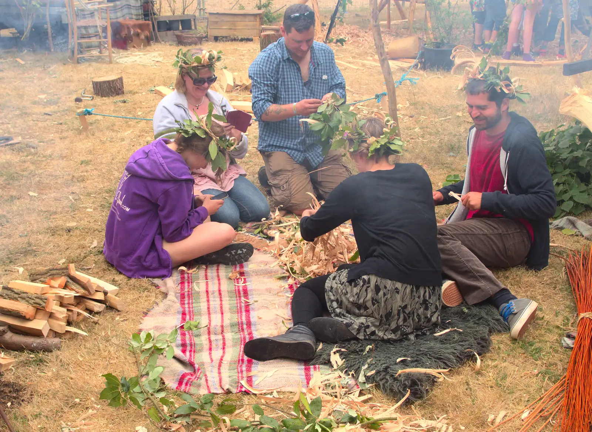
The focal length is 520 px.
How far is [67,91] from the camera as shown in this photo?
9953 mm

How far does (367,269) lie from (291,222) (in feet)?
6.03

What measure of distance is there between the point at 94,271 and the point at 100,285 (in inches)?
21.8

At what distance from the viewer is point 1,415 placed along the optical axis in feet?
7.98

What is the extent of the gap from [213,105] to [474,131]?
217cm

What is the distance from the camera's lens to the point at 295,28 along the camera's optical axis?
16.0 feet

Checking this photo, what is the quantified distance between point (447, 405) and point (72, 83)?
10.0m

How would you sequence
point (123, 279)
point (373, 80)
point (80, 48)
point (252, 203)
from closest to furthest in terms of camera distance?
1. point (123, 279)
2. point (252, 203)
3. point (373, 80)
4. point (80, 48)

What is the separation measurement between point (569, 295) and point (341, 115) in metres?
2.30

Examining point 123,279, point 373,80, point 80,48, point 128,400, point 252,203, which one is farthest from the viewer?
point 80,48

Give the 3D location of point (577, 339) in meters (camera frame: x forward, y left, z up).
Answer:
(3.15, -1.69, -0.75)

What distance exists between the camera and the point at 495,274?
4184mm

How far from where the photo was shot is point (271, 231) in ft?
16.3

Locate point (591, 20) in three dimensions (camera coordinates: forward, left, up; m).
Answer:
(10.97, -6.21, 4.11)

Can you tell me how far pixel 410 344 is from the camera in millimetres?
3279

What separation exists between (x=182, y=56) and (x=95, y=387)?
2.96 metres

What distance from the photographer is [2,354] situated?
3.17 meters

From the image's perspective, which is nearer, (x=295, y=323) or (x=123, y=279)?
(x=295, y=323)

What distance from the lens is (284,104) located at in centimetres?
535

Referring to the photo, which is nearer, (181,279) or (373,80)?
(181,279)

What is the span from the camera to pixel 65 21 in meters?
13.5

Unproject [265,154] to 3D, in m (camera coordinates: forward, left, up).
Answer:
(5.48, 0.32, 0.65)

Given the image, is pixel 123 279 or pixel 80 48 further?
pixel 80 48
